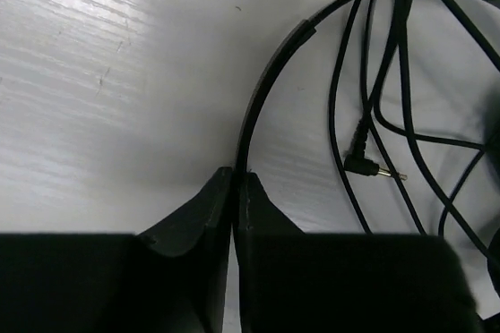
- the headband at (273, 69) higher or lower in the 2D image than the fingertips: Higher.
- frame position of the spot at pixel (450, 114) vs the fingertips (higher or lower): Higher.
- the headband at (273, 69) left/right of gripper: Right.
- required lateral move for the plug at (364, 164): Right.
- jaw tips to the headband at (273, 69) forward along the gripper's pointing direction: 2.4 centimeters.
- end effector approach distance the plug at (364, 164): 0.7 centimeters.
